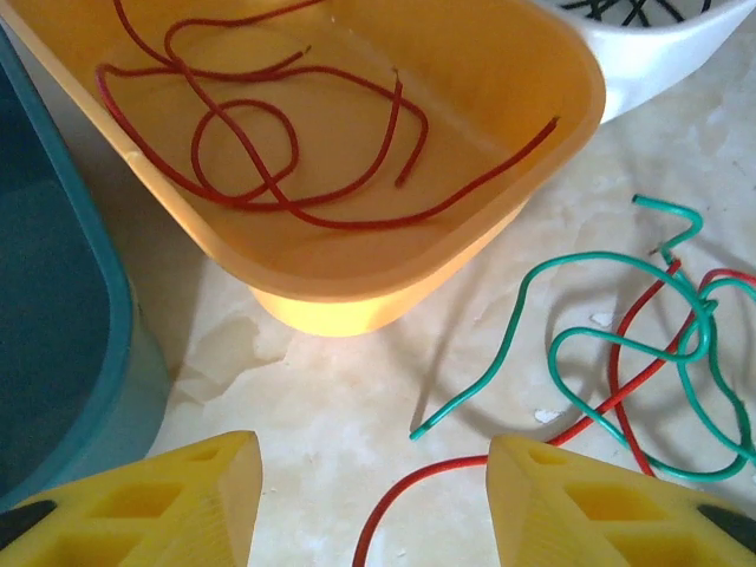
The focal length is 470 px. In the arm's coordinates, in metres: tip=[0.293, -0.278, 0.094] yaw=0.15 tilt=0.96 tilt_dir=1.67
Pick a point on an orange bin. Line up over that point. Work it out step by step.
Orange bin: pixel (356, 300)
Where the gripper would land: (357, 494)
Offset right in the picture ≈ -0.004 m
Offset up in the picture ≈ 0.043 m
Picture right, in the arm's axes = (cos(yaw), sin(yaw)) = (cos(0.15), sin(0.15)) = (0.989, 0.149)
Picture up, in the arm's axes = (-sin(yaw), cos(yaw)) = (-0.149, 0.989)
Move = offset right × picture right + offset up × picture up = -0.004 × (0.989, 0.149) + 0.043 × (-0.149, 0.989) = (-0.010, 0.042) m
Target = tip + move = (0.293, -0.278) + (-0.010, 0.042) = (0.283, -0.236) m
Distance to move = √((-0.010)² + 0.042²) = 0.043 m
Already lined up (within 0.02 m)? 0.043 ≥ 0.02, so no
